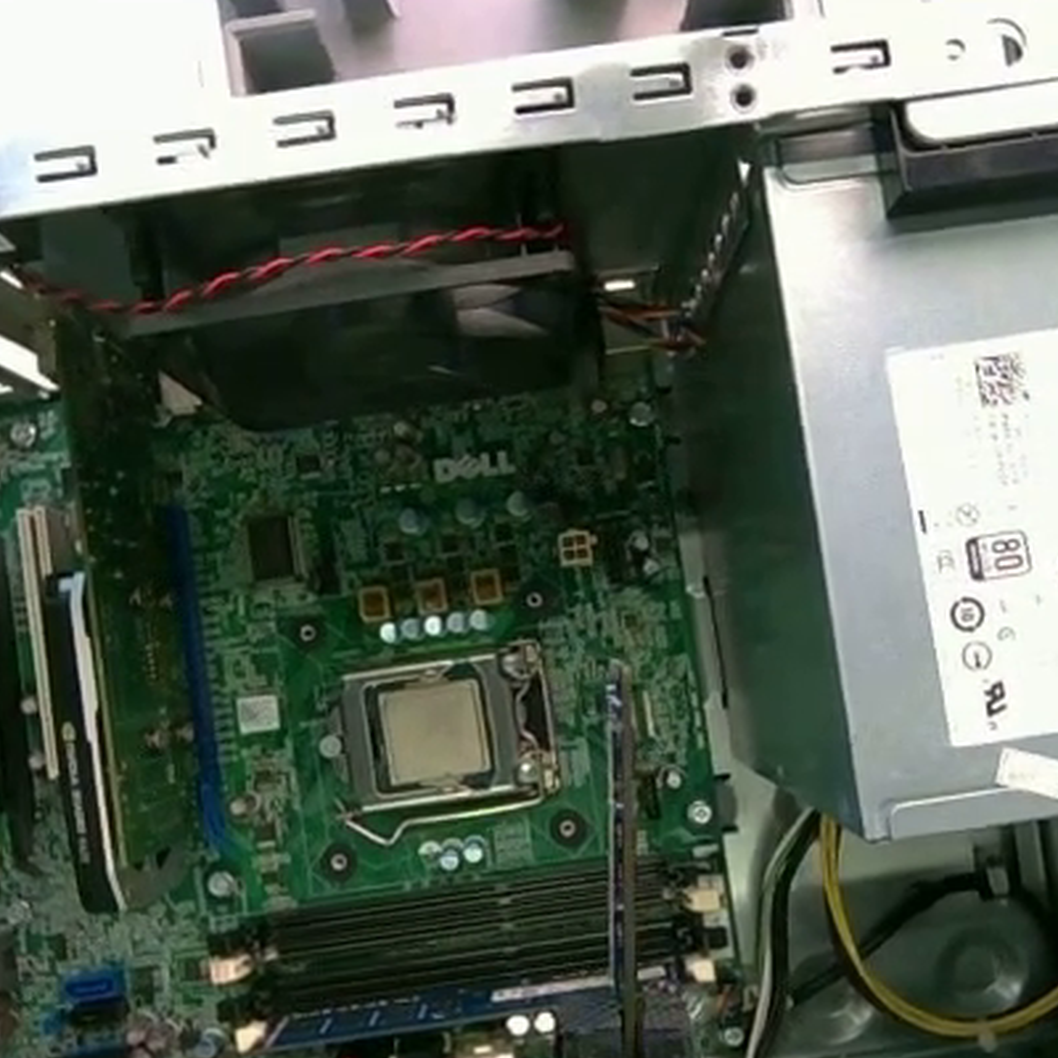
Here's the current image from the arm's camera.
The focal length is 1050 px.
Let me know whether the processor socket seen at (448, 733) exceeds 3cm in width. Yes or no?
Yes.
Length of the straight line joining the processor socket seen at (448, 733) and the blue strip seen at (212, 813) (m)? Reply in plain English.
From the processor socket seen at (448, 733) to the blue strip seen at (212, 813) it is 0.077m.
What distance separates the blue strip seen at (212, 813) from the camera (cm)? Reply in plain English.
In camera coordinates, the blue strip seen at (212, 813) has a depth of 32.6cm.
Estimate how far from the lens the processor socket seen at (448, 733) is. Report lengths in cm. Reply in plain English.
In this image, the depth of the processor socket seen at (448, 733) is roughly 33.6cm.
